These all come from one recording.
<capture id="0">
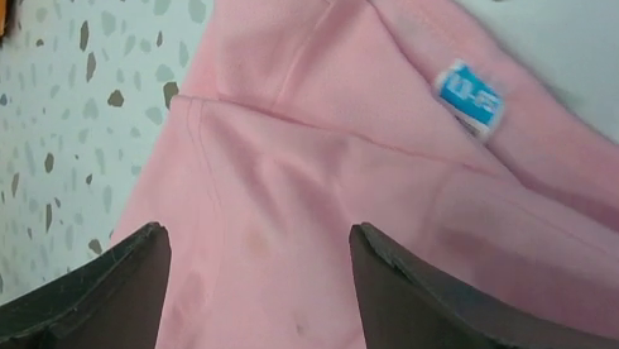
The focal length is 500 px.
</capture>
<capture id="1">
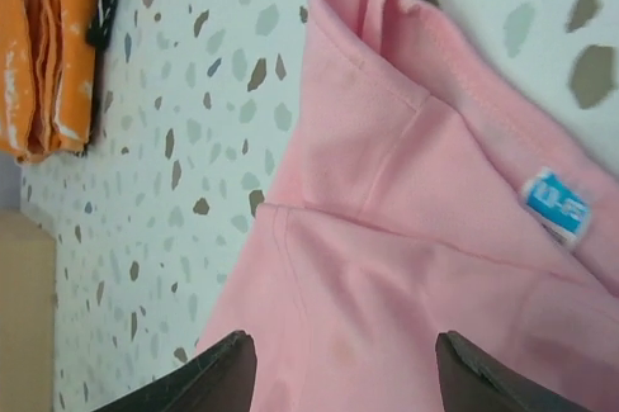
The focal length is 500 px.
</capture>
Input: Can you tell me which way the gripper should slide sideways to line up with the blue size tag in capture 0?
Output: right
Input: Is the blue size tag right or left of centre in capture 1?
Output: right
